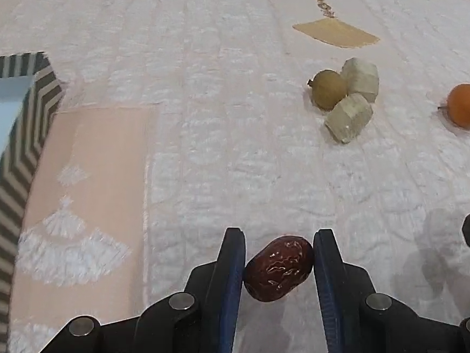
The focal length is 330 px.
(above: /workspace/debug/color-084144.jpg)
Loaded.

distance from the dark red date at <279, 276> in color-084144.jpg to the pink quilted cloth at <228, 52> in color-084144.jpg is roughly eighteen centimetres
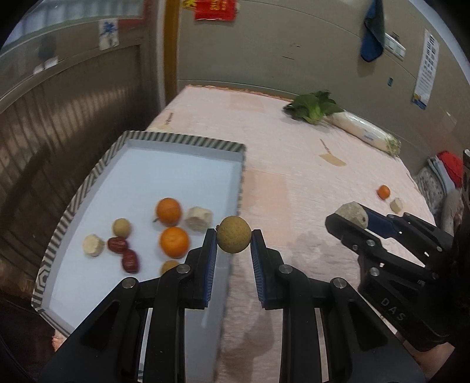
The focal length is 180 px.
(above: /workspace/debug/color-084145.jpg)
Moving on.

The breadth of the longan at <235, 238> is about two centimetres.
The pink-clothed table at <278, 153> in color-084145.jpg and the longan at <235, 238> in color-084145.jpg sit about twenty-eight centimetres from each other.
